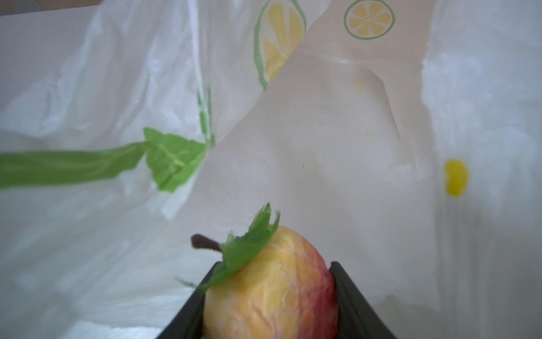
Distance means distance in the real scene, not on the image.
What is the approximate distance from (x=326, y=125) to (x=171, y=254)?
227 millimetres

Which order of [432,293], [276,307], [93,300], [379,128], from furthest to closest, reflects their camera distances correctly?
[379,128], [432,293], [93,300], [276,307]

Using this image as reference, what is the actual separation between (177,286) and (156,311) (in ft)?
0.073

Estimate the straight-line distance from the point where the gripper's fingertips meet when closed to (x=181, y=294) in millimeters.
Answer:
126

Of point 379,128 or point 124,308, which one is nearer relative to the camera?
point 124,308

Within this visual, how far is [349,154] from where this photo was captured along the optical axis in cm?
24.6

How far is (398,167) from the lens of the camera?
9.65 inches

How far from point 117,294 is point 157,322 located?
0.138 feet

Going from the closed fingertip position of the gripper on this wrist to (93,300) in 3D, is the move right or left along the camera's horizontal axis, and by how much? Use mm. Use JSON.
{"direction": "left", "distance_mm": 153}

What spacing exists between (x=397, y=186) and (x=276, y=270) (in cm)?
22.1

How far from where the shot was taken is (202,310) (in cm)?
6.6

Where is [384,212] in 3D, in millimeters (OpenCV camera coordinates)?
(124, 52, 220)

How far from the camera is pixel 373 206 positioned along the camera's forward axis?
0.221m

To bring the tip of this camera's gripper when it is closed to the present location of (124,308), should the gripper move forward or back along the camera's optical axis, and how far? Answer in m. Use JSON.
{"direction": "forward", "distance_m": 0.066}

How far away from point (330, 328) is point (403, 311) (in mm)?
168

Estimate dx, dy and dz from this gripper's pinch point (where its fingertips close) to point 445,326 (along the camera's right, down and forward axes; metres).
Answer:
(0.164, 0.096, 0.089)

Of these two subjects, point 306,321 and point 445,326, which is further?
point 445,326

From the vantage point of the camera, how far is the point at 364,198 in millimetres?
224

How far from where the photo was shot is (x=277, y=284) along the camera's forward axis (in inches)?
2.67

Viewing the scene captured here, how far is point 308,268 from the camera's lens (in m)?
0.076

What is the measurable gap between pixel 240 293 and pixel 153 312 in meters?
0.153

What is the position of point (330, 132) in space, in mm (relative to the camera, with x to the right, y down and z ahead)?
(73, -41, 256)

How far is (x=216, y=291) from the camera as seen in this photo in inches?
2.75

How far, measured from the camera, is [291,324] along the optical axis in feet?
0.210

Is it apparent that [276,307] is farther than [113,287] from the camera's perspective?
No

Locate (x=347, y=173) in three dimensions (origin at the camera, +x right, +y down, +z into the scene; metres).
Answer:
(0.087, 0.010, 0.234)

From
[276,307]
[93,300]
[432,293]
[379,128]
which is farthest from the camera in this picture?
[379,128]
